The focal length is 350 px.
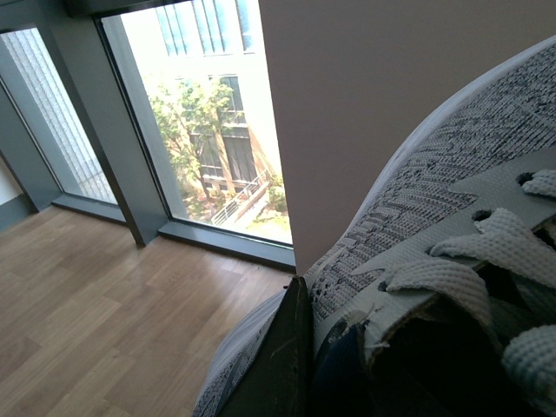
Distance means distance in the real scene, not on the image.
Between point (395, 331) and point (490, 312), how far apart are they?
2.1 cm

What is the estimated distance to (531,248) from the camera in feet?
0.228

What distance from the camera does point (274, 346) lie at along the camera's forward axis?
70mm

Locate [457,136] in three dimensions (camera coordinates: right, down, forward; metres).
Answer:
(0.056, -0.024, 0.106)

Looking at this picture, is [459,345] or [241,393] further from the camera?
[459,345]

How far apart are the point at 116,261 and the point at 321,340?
1545 mm

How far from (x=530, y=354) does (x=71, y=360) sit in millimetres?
1236

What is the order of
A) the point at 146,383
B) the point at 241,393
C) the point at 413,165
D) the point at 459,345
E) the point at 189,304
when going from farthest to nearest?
the point at 189,304, the point at 146,383, the point at 413,165, the point at 459,345, the point at 241,393

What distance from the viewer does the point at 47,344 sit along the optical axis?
1.091 meters

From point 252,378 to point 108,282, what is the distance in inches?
56.67

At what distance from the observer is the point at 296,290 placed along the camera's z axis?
90 millimetres

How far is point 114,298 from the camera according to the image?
4.084 ft

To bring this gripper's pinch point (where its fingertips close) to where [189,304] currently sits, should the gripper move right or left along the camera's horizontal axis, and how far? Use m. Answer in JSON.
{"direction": "left", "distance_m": 0.305}

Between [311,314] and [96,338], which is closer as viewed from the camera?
[311,314]

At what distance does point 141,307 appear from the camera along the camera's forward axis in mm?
1183

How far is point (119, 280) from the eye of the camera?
4.378ft

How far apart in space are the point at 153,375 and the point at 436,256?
1045 millimetres

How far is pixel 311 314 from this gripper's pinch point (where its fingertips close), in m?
0.020

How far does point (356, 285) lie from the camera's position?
84 millimetres

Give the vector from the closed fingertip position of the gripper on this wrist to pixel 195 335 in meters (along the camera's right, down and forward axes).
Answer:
(-0.258, 0.350, 0.943)

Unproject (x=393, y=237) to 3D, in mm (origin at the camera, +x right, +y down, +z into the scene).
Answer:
(30, 6, 90)

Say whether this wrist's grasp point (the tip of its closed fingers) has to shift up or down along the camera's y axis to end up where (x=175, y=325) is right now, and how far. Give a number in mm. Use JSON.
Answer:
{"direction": "down", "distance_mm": 335}

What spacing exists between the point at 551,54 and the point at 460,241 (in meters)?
0.080

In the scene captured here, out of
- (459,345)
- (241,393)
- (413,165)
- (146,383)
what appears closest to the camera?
(241,393)

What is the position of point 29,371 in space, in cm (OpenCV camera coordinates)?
(-73.5, 46.9, 101.6)

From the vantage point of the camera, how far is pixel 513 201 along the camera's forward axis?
0.078 meters

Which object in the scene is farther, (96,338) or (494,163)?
(96,338)
